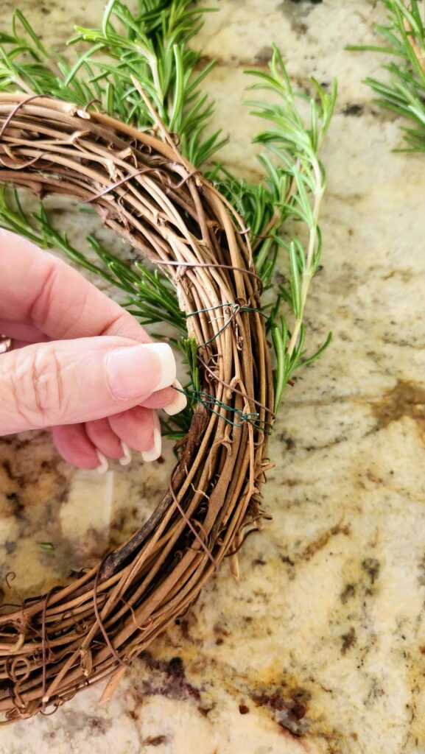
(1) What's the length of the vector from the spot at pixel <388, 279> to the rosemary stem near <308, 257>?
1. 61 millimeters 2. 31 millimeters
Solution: 2
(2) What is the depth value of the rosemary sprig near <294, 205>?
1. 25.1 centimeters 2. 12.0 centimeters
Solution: 1
